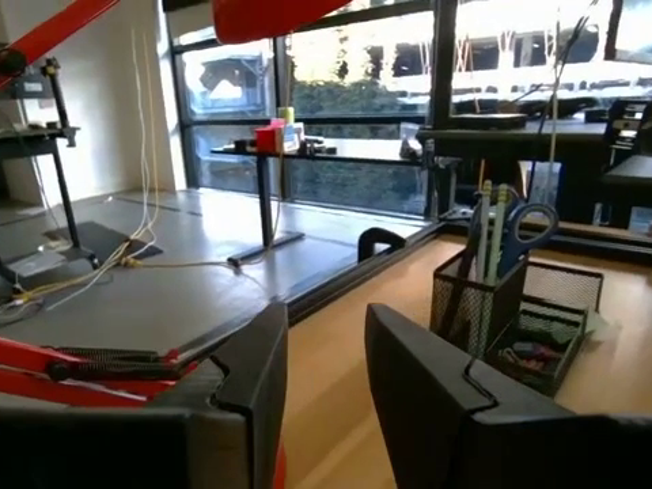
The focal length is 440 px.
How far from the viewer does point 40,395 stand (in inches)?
7.94

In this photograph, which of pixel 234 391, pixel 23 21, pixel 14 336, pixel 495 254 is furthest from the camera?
pixel 23 21

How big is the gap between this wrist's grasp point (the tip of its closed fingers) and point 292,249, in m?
3.037

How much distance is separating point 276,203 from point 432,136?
9.771 feet

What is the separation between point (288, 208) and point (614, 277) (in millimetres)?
3586

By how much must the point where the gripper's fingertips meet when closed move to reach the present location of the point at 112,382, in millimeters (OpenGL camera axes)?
(-117, -55, -118)

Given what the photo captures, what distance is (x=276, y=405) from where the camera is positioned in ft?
0.253

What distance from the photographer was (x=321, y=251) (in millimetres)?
3070

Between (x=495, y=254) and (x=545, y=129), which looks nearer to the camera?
(x=495, y=254)

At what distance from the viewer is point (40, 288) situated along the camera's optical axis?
249.5 cm

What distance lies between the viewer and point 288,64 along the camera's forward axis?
3701 millimetres

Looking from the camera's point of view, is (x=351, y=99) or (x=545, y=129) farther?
(x=351, y=99)

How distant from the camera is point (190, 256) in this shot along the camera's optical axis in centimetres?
303.3

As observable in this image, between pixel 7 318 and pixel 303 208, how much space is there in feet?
8.274

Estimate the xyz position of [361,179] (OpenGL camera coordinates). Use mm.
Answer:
(281, 526, -3642)

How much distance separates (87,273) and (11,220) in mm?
1262

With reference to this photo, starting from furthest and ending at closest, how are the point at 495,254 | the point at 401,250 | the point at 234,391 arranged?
1. the point at 401,250
2. the point at 495,254
3. the point at 234,391

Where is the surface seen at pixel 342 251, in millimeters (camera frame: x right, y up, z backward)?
(107, -52, -3065)

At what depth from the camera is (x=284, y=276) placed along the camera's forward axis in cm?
270.3

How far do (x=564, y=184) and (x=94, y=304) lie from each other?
2312 mm

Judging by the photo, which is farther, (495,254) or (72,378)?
(495,254)

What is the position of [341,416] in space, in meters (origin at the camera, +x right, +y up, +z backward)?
(0.012, -0.141, -0.361)

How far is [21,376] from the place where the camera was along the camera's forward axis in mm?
192

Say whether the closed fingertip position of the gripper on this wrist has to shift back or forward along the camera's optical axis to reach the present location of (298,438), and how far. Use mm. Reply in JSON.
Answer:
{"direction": "forward", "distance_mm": 226}

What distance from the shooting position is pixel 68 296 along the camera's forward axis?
2.443m

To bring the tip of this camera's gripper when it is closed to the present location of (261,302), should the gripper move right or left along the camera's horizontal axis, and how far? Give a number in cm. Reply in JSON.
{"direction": "left", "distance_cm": 35.9}

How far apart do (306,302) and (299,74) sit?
349.0 cm
